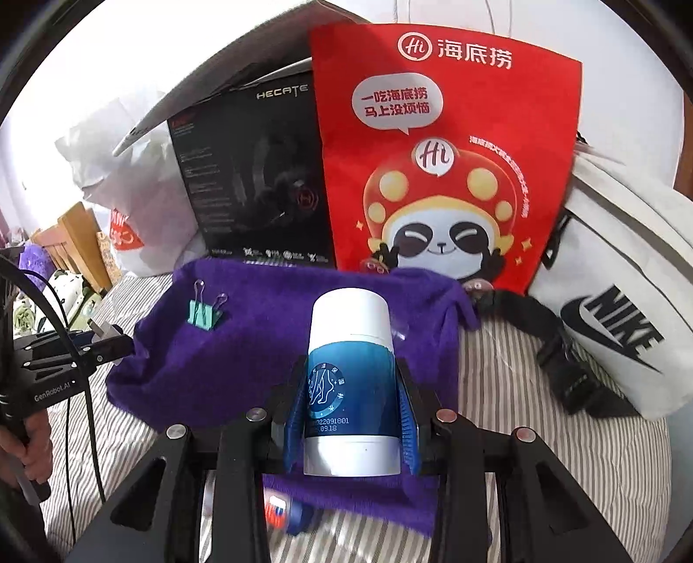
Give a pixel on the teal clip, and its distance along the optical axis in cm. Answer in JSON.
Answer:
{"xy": [204, 313], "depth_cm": 27.3}

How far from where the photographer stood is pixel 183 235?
349 millimetres

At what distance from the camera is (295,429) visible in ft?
0.241

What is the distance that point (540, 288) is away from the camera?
0.239m

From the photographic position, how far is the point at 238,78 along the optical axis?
0.637 feet

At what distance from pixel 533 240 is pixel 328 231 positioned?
8.68 inches

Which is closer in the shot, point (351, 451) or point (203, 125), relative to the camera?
point (351, 451)

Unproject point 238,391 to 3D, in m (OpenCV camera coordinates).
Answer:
(-0.099, 0.100, 0.217)

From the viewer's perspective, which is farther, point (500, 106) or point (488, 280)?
point (488, 280)

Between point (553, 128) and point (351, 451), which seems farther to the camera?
point (553, 128)

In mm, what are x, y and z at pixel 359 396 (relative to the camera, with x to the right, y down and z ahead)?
(4, 37, 81)

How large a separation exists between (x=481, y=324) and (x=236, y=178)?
0.319 metres

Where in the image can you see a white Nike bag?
(618, 313)

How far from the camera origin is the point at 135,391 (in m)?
0.208

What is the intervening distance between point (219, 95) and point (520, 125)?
0.942 ft

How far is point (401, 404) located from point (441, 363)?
5.19 inches

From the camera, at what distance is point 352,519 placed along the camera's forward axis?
0.135m

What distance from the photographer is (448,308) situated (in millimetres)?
230

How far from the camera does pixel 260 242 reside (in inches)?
13.31
